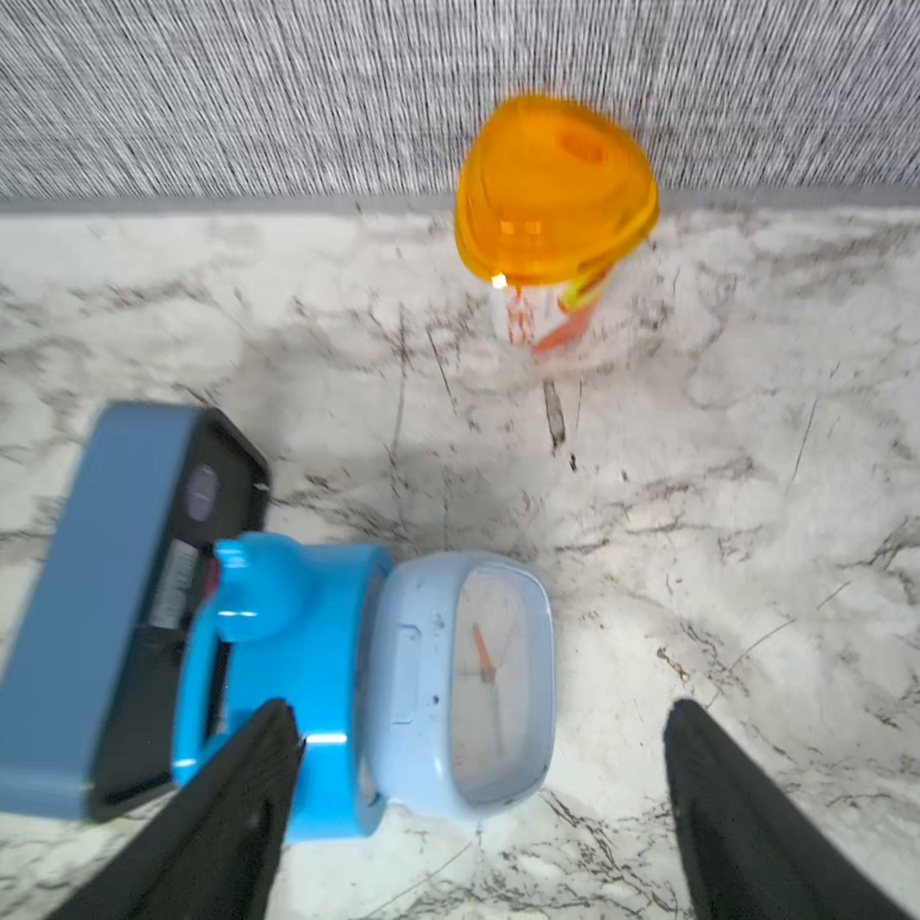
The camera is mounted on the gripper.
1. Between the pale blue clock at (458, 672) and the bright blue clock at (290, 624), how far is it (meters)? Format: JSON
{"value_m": 0.063}
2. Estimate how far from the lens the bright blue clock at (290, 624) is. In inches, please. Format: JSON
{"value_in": 7.1}
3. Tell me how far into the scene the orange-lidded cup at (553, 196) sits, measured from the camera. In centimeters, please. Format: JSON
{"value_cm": 24.1}
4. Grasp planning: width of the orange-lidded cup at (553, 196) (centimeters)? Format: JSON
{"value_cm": 8.4}
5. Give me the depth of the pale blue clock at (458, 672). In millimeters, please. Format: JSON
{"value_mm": 198}
